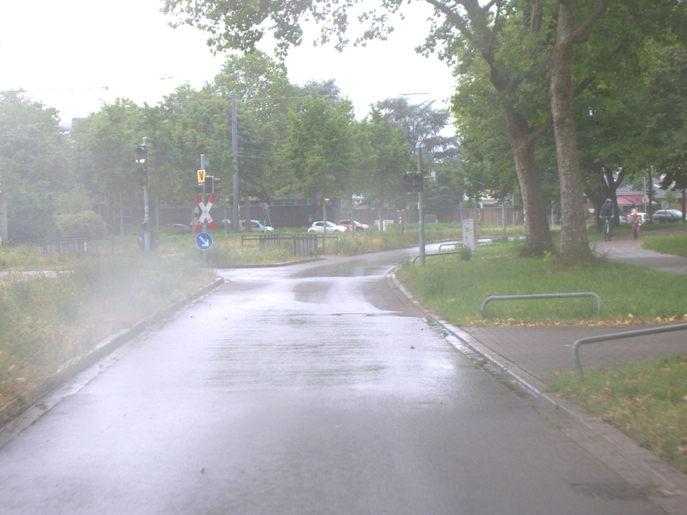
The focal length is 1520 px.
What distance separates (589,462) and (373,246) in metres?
59.6

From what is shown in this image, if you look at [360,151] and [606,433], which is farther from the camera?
[360,151]

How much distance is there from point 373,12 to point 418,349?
23531 millimetres

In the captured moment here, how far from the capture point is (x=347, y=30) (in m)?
40.0

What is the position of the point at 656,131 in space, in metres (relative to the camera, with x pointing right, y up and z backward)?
(14.32, 5.71, -69.89)

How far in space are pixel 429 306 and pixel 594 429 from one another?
50.9 ft

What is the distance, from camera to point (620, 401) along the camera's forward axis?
12.3 m

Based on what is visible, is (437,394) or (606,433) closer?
(606,433)

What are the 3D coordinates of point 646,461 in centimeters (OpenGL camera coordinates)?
(193, -129, -973)

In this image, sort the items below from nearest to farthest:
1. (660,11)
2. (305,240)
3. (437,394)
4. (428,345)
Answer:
(437,394) → (428,345) → (660,11) → (305,240)

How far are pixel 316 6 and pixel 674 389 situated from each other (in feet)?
83.4

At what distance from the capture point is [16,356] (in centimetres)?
1202

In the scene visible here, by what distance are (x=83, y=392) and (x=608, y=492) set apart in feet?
19.3

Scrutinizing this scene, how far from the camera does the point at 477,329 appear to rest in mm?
20670

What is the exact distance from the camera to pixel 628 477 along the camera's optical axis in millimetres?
9329

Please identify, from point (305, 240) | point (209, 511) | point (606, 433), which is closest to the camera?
point (209, 511)

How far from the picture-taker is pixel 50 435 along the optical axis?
10.7 m

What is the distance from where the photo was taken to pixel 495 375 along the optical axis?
1509 centimetres

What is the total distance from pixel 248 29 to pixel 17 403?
2763 cm

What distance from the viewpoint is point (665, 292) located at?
2376 cm

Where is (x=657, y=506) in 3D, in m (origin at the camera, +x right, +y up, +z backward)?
(1.73, -1.36, -8.43)

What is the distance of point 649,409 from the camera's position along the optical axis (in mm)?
11867
